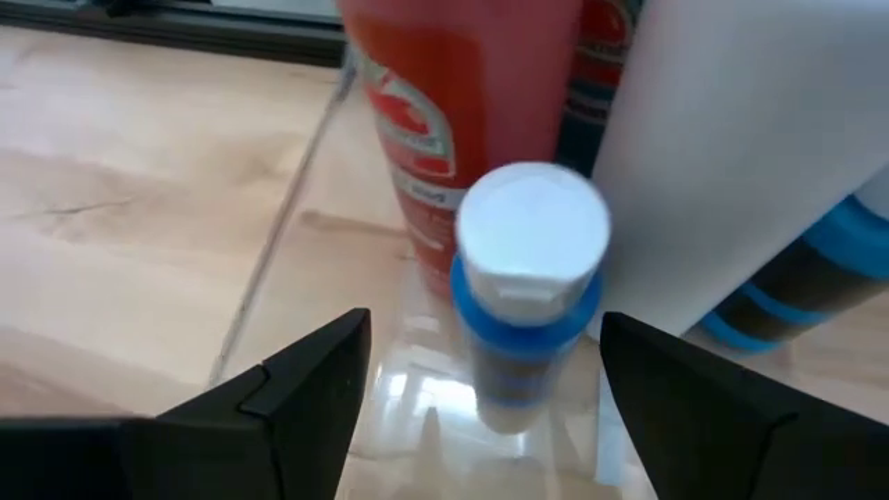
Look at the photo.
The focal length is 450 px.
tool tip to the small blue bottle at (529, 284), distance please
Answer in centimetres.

3.5

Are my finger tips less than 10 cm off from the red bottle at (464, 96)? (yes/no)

yes

